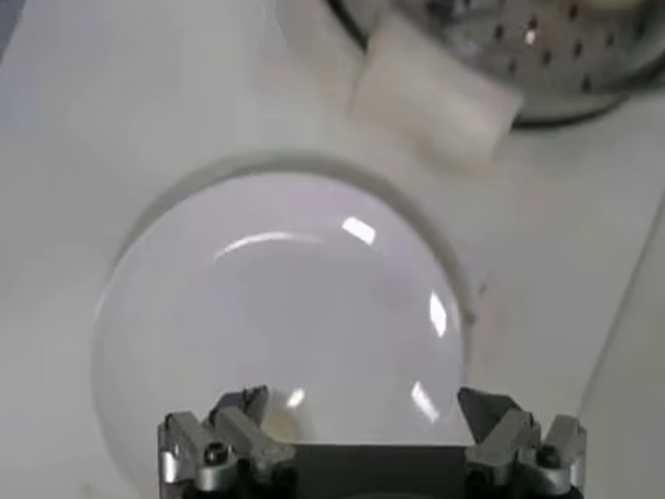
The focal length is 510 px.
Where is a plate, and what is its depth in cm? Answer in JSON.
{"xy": [282, 332], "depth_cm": 45.0}
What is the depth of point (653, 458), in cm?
54.1
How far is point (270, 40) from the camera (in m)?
0.44
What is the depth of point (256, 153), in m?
0.44
